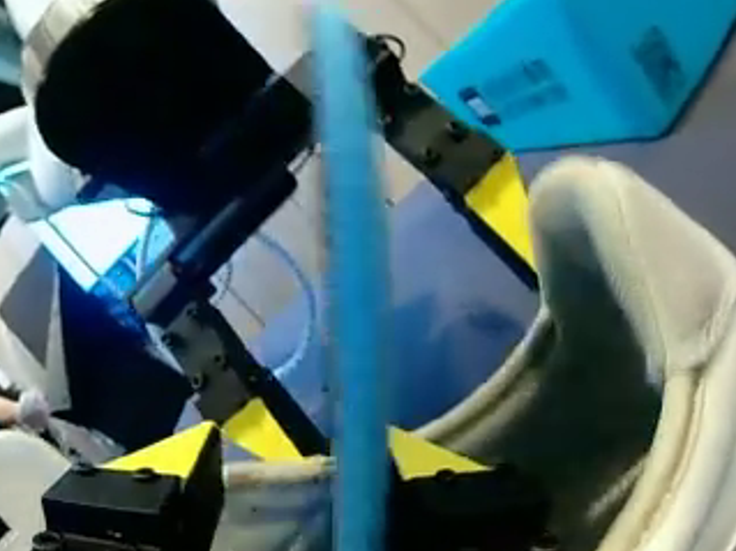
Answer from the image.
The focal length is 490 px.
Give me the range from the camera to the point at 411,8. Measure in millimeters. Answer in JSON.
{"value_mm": 1830}
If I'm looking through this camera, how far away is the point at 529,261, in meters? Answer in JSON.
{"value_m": 0.129}
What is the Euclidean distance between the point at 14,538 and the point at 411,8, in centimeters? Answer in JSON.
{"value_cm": 213.1}
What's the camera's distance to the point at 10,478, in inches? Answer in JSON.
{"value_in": 3.8}
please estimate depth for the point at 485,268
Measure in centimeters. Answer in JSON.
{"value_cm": 39.0}
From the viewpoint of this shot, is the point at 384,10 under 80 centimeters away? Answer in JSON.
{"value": false}
